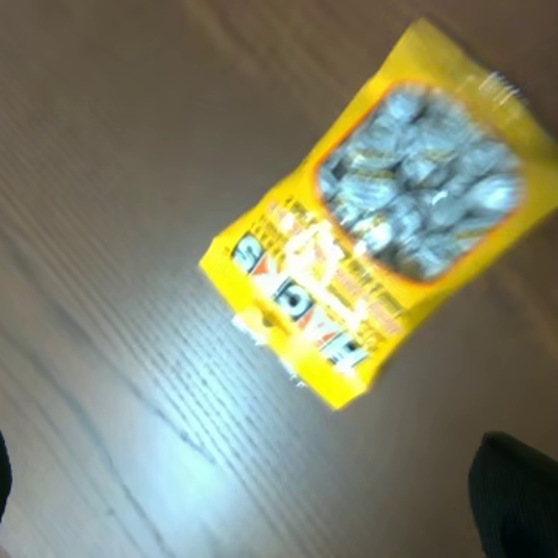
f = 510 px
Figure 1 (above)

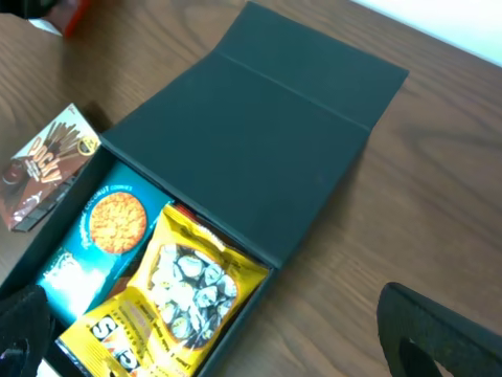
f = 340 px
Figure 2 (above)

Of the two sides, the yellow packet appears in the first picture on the right.
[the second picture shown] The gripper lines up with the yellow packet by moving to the left.
